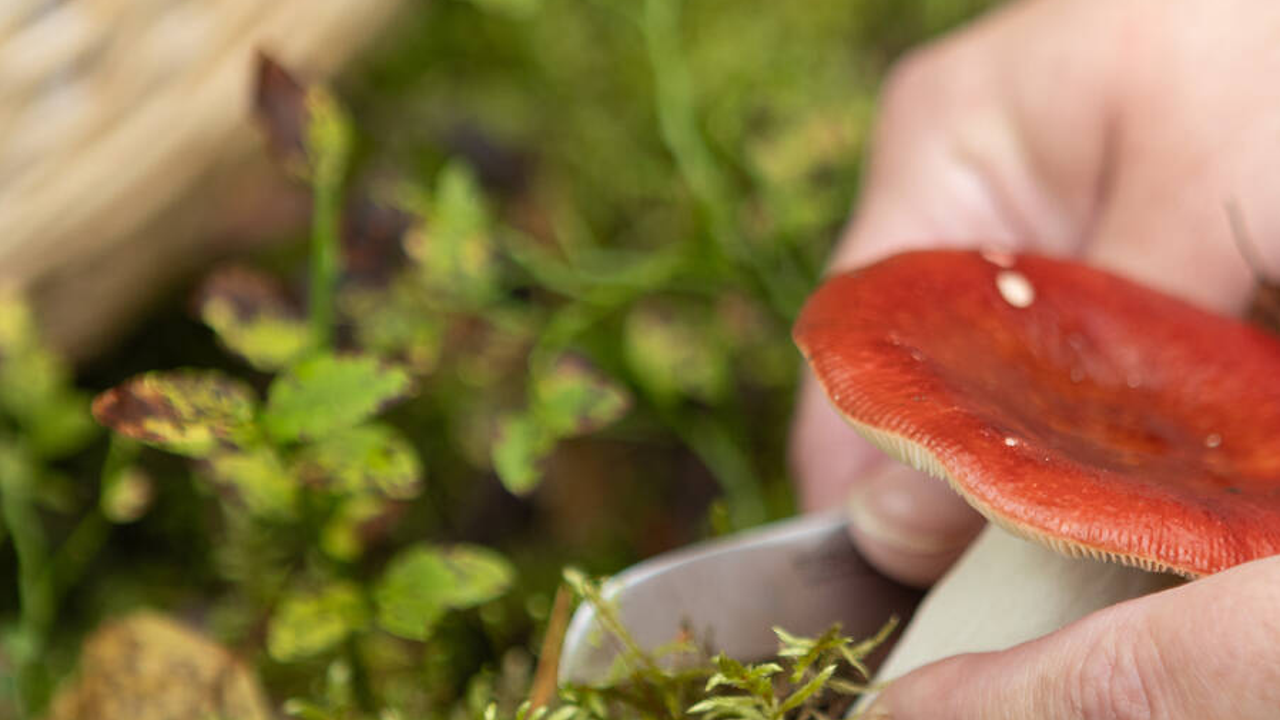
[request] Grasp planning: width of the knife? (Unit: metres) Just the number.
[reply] 0.02
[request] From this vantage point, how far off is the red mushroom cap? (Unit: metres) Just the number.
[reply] 0.24
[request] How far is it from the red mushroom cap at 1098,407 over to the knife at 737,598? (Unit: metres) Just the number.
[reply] 0.06
